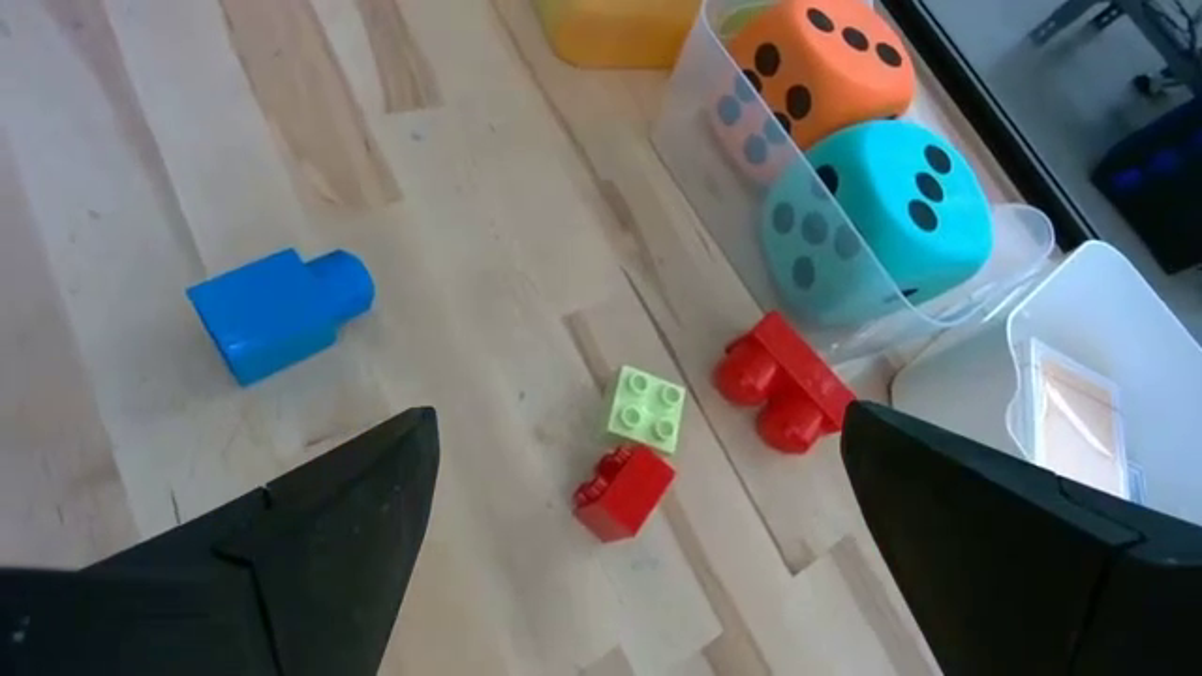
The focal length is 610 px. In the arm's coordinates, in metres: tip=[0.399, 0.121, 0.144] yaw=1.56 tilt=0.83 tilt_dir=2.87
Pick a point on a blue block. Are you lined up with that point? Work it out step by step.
Blue block: pixel (273, 308)
Where the gripper would land if it went straight down: (518, 536)
Error right in the picture: about -0.099 m
Error up in the picture: about 0.069 m
Picture right, in the arm's axes = (cos(yaw), sin(yaw)) = (cos(1.56), sin(1.56)) = (0.011, 1.000)
Picture up, in the arm's axes = (-sin(yaw), cos(yaw)) = (-1.000, 0.011)
Move = error right * picture right + error up * picture up = -0.099 * (0.011, 1.000) + 0.069 * (-1.000, 0.011) = (-0.070, -0.098) m
Target = tip + move = (0.399, 0.121) + (-0.070, -0.098) = (0.329, 0.023) m
Length of the move = sqrt((-0.070)^2 + (-0.098)^2) = 0.120 m
Lined up (within 0.02 m)? 0.120 >= 0.02, so no
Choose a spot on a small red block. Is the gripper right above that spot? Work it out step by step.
Small red block: pixel (615, 498)
Where the gripper would land if it went straight down: (518, 536)
Error right in the picture: about 0.031 m
Error up in the picture: about 0.012 m
Picture right, in the arm's axes = (cos(yaw), sin(yaw)) = (cos(1.56), sin(1.56)) = (0.011, 1.000)
Picture up, in the arm's axes = (-sin(yaw), cos(yaw)) = (-1.000, 0.011)
Move = error right * picture right + error up * picture up = 0.031 * (0.011, 1.000) + 0.012 * (-1.000, 0.011) = (-0.012, 0.031) m
Target = tip + move = (0.399, 0.121) + (-0.012, 0.031) = (0.387, 0.152) m
Length of the move = sqrt((-0.012)^2 + 0.031^2) = 0.033 m
Lined up (within 0.02 m)? 0.033 >= 0.02, so no
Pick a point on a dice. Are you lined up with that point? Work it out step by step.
Dice: pixel (898, 179)
Where the gripper would land if it went straight down: (518, 536)
Error right in the picture: about 0.154 m
Error up in the picture: about 0.156 m
Picture right, in the arm's axes = (cos(yaw), sin(yaw)) = (cos(1.56), sin(1.56)) = (0.011, 1.000)
Picture up, in the arm's axes = (-sin(yaw), cos(yaw)) = (-1.000, 0.011)
Move = error right * picture right + error up * picture up = 0.154 * (0.011, 1.000) + 0.156 * (-1.000, 0.011) = (-0.154, 0.156) m
Target = tip + move = (0.399, 0.121) + (-0.154, 0.156) = (0.245, 0.277) m
Length of the move = sqrt((-0.154)^2 + 0.156^2) = 0.219 m
Lined up (within 0.02 m)? 0.219 >= 0.02, so no
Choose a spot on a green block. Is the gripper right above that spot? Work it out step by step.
Green block: pixel (648, 397)
Where the gripper would land if it went straight down: (518, 536)
Error right in the picture: about 0.050 m
Error up in the picture: about 0.059 m
Picture right, in the arm's axes = (cos(yaw), sin(yaw)) = (cos(1.56), sin(1.56)) = (0.011, 1.000)
Picture up, in the arm's axes = (-sin(yaw), cos(yaw)) = (-1.000, 0.011)
Move = error right * picture right + error up * picture up = 0.050 * (0.011, 1.000) + 0.059 * (-1.000, 0.011) = (-0.058, 0.051) m
Target = tip + move = (0.399, 0.121) + (-0.058, 0.051) = (0.341, 0.172) m
Length of the move = sqrt((-0.058)^2 + 0.051^2) = 0.077 m
Lined up (within 0.02 m)? 0.077 >= 0.02, so no
